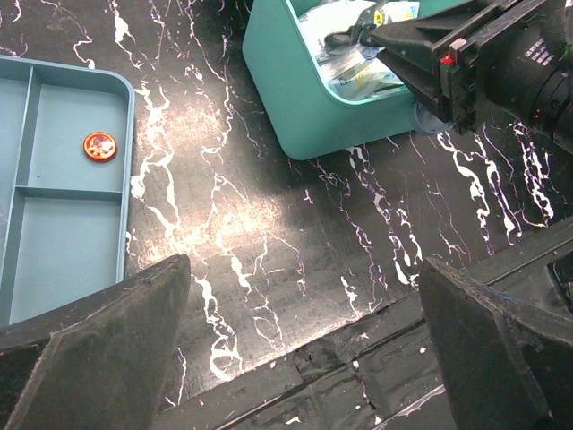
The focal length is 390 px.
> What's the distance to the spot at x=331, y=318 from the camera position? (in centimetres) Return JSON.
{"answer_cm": 36.9}
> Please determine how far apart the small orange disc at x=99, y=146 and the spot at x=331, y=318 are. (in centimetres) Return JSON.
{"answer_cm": 25.9}
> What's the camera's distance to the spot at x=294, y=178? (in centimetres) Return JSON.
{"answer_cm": 39.7}
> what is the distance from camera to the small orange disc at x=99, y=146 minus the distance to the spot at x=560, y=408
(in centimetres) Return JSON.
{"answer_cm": 27.7}
